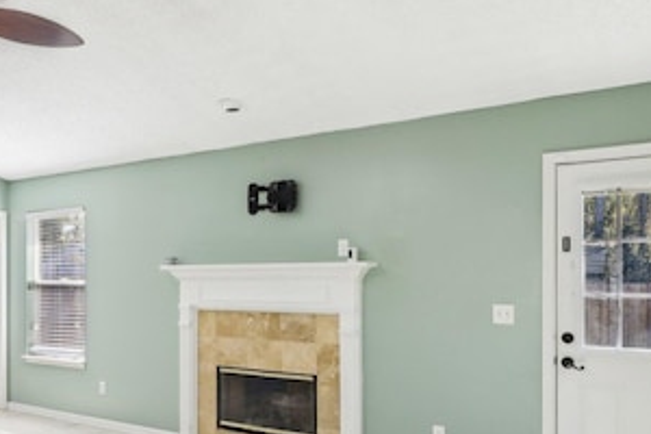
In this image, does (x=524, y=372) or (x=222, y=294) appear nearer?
(x=524, y=372)

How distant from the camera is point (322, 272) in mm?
4619

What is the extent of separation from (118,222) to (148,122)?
1362mm

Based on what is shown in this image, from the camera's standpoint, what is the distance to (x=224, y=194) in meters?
5.24

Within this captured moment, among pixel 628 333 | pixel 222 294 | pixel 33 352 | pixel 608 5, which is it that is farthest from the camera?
pixel 33 352

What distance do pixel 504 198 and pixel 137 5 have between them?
245 cm

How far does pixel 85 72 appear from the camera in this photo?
408 centimetres

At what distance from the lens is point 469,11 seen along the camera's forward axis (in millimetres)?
3273

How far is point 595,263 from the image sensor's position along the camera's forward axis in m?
3.94

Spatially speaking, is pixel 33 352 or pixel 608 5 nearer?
pixel 608 5

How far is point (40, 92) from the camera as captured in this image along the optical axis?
438cm

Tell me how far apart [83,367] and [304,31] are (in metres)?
4.03

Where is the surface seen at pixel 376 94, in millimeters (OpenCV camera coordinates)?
(285, -753, 4183)

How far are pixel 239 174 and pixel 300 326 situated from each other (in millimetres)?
1333

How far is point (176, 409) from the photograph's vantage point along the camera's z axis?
17.3 feet

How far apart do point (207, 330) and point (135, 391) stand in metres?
1.01

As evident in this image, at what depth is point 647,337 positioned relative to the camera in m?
3.80

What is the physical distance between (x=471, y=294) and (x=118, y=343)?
3240 mm

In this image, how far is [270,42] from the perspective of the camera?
3.62m

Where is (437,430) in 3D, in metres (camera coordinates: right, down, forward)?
(0.71, 1.41, 4.24)

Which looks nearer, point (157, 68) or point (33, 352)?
point (157, 68)

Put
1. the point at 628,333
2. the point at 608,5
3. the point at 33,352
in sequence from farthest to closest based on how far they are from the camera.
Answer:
the point at 33,352, the point at 628,333, the point at 608,5

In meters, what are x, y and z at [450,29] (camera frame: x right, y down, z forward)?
(0.59, -0.92, 3.42)
